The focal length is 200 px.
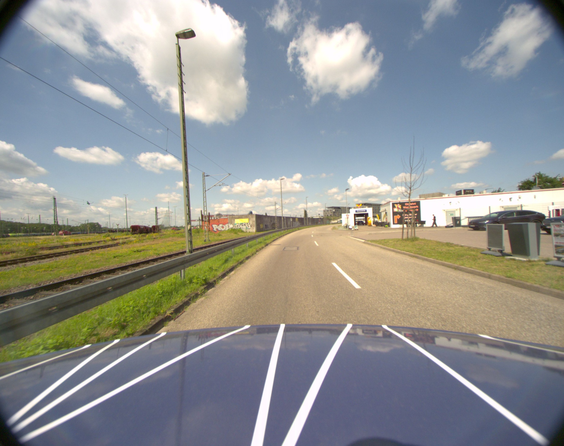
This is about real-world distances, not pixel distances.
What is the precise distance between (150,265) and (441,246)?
15.6 m

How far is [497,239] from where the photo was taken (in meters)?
7.15

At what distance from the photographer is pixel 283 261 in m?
8.97

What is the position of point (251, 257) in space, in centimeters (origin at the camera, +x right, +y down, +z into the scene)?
(-149, 152, 943)

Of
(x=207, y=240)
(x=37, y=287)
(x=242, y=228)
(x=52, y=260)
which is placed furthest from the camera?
(x=242, y=228)

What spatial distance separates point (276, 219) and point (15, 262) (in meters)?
47.8

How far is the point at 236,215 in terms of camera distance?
4365 cm

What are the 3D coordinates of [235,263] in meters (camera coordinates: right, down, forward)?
(-1.79, 1.42, 7.39)

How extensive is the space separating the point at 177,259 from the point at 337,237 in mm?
16717

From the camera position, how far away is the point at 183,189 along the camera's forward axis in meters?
8.55

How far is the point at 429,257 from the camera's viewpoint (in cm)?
823

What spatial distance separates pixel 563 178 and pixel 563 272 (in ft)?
127

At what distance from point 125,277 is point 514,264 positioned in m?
13.9

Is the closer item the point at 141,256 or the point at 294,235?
the point at 141,256

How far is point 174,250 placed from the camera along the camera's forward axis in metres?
15.6

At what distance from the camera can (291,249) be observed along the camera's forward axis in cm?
1339

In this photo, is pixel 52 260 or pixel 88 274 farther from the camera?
pixel 52 260

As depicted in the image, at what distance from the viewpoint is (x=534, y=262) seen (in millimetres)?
5925

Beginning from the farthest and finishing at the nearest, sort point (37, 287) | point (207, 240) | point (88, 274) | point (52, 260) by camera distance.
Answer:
point (207, 240) → point (52, 260) → point (88, 274) → point (37, 287)

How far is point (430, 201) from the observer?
100ft

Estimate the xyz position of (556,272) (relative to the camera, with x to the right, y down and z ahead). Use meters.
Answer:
(7.23, 1.26, 5.23)

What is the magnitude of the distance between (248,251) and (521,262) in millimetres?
9999
